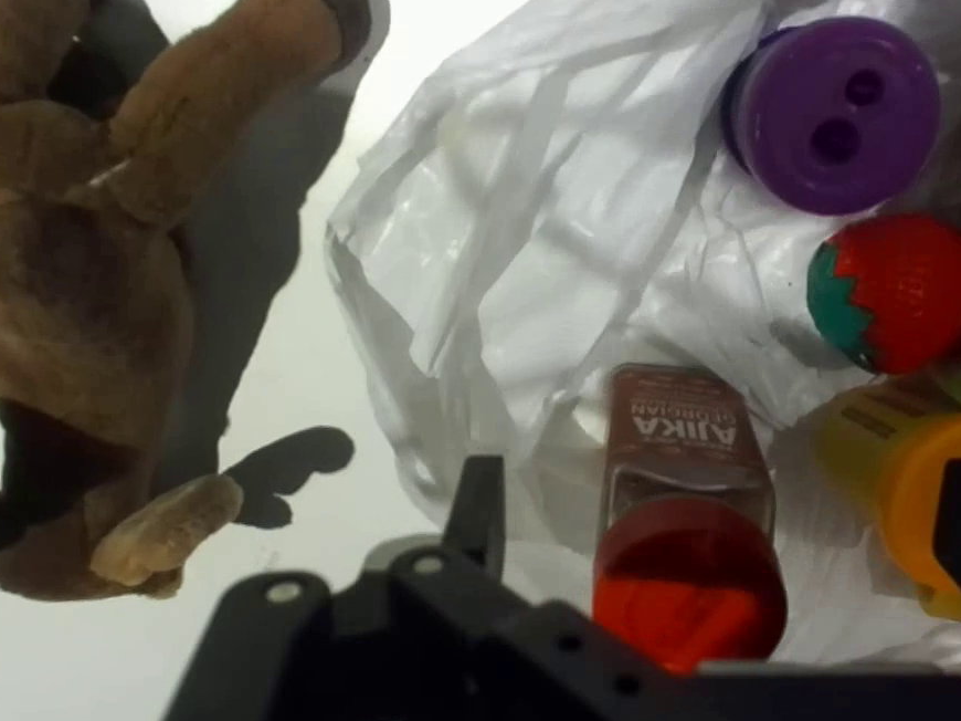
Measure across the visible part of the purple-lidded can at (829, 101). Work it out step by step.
Physical span ≈ 4.5 cm
Edges: (818, 20), (846, 214)
Span in the image = √((846 − 818)² + (214 − 20)²) = 196 px
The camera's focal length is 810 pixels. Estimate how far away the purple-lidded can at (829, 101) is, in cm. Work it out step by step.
Depth = focal length × physical span ÷ span in the image = 810 × 4.5 ÷ 196 = 18.6 cm
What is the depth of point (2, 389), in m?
0.224
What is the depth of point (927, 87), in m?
0.185
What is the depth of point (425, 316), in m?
0.217
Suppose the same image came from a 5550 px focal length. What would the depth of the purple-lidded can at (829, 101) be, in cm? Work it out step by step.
Depth = focal length × physical span ÷ span in the image = 5550 × 4.5 ÷ 196 = 127.4 cm
